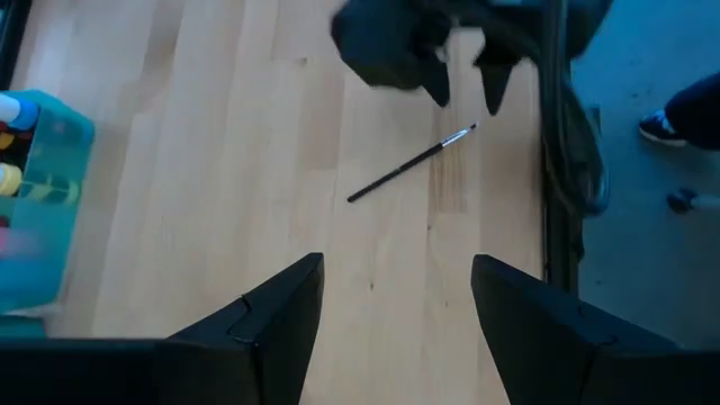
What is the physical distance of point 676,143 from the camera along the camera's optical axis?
101.9cm

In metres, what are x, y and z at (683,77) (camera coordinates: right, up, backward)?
(0.937, 0.378, -1.055)

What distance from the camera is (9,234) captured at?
0.381 metres

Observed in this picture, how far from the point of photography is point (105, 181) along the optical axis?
0.451 meters

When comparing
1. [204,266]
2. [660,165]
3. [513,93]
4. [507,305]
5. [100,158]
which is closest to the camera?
[507,305]

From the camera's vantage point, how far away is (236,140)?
41.2cm

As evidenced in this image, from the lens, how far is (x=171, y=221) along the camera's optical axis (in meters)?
0.414

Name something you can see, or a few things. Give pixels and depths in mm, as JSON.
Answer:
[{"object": "paintbrush", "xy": [411, 164], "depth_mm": 352}]

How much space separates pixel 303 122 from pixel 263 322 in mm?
352

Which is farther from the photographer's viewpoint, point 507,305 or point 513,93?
point 513,93

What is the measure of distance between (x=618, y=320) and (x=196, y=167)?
17.01 inches

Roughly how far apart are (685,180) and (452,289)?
1.073 meters

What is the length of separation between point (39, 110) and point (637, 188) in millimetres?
1308

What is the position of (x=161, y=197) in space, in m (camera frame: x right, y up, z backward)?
(-0.236, 0.010, -0.424)

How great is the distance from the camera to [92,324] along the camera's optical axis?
0.414 meters

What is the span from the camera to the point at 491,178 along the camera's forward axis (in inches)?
13.13

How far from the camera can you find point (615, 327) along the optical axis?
0.208 feet

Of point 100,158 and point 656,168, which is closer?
point 100,158
